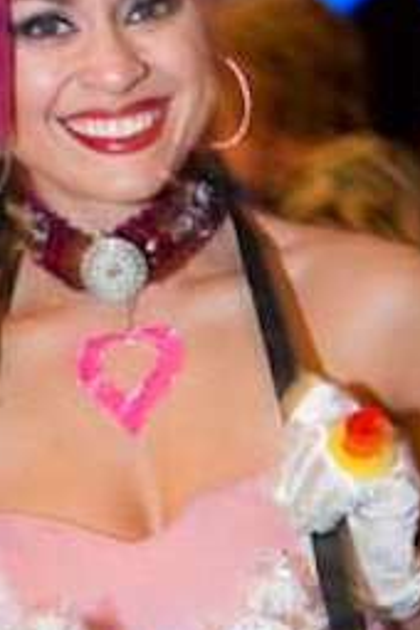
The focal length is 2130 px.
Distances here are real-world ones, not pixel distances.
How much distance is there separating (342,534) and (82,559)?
278 millimetres

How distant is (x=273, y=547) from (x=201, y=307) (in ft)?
0.56

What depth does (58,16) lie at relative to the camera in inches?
52.8

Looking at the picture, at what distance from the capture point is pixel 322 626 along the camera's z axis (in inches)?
44.4

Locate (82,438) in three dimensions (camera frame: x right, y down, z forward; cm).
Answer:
(-8, 8, 140)

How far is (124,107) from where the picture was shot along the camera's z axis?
4.35ft

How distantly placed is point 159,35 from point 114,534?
321 millimetres

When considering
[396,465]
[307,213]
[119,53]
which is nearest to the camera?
[396,465]

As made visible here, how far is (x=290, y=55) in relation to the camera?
289 cm

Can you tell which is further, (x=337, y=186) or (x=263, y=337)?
(x=337, y=186)

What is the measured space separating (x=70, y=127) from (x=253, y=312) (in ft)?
0.57

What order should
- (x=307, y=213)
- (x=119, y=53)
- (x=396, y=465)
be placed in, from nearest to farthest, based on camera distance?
(x=396, y=465), (x=119, y=53), (x=307, y=213)

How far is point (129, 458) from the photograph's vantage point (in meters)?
1.40

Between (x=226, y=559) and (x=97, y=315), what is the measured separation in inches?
7.4

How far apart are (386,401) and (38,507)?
0.24 metres

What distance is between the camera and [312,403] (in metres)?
1.10

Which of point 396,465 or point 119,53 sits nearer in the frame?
point 396,465

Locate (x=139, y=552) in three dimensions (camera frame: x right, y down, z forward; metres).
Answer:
(-0.05, 0.15, 1.36)

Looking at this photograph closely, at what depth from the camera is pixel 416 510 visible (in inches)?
43.9

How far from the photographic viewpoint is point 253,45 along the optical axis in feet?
9.28

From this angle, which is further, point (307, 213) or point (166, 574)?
point (307, 213)

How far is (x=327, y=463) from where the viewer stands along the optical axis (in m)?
1.08

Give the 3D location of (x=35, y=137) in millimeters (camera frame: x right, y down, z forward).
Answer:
(-110, -113, 1351)
